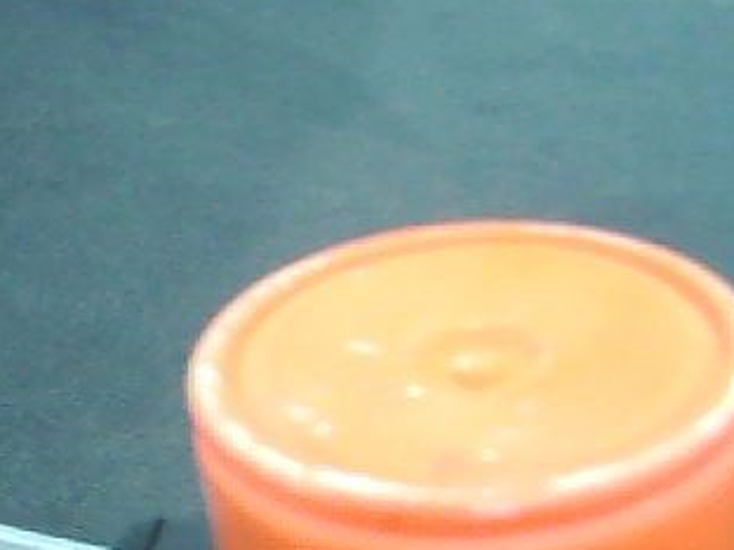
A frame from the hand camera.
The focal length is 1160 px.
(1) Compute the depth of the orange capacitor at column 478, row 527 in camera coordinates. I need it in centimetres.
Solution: Estimated at 6.7 cm.
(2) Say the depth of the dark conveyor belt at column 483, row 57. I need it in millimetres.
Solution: I'd estimate 528 mm.
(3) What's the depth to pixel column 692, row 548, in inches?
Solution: It's about 2.8 in away.
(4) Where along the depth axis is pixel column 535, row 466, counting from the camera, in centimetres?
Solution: Looks like 7.2 cm.
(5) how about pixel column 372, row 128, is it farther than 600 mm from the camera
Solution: No
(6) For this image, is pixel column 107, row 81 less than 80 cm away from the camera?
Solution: Yes
